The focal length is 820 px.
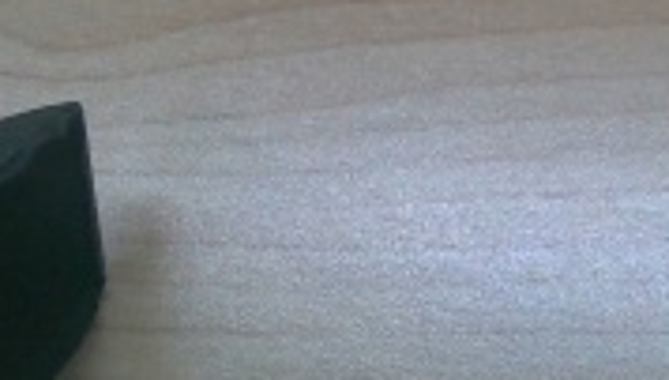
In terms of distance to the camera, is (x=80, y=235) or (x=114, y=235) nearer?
(x=80, y=235)

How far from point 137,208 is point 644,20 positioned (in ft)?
0.23

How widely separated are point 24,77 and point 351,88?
44 mm

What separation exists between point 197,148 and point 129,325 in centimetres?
2.3

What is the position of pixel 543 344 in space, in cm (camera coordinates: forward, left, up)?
(9.5, -2.4, -1.8)

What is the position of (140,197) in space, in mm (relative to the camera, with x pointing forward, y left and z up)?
(107, 24, -1)

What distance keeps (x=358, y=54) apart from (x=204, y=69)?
0.02 meters

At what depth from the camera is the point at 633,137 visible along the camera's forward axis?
10.2 cm

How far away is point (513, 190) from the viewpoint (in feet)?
0.33

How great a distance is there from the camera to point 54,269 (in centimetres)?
8.1

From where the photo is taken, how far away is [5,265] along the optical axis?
0.07 meters

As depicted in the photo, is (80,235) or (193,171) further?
(193,171)

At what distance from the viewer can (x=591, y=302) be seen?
0.10 metres

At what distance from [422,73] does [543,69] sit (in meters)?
0.02

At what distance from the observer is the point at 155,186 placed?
107 mm

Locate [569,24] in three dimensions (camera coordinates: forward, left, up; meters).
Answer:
(0.108, -0.032, 0.023)

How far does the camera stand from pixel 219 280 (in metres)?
0.10

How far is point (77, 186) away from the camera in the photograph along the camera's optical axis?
0.272ft

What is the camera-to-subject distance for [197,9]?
0.12 metres
